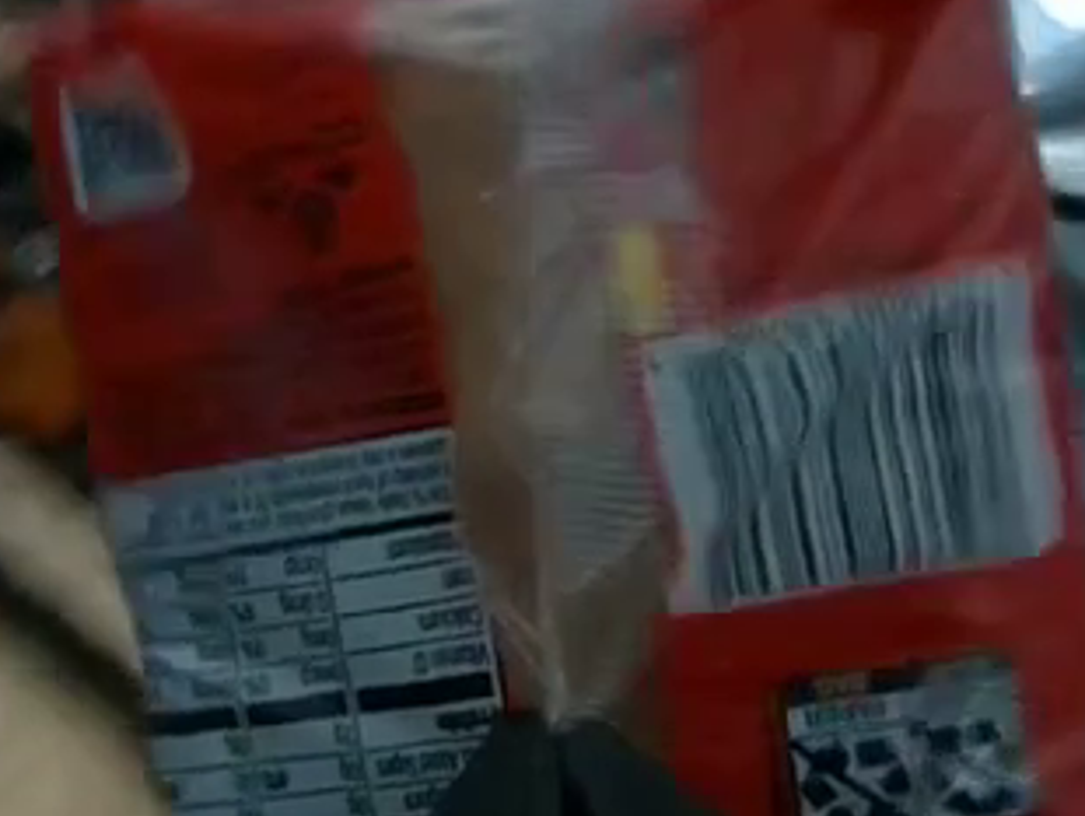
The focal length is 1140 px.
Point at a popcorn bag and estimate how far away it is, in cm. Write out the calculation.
Pixel: (558, 222)
Edge pixels: (122, 555), (1067, 413)
Apparent span = sqrt((1067 - 122)^2 + (555 - 413)^2) = 956 px
True span: about 10.4 cm
Depth = focal length * true span / apparent span = 1140 * 10.4 / 956 = 12.4 cm
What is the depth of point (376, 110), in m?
0.13
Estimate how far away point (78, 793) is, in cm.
64.9
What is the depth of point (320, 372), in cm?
12.6
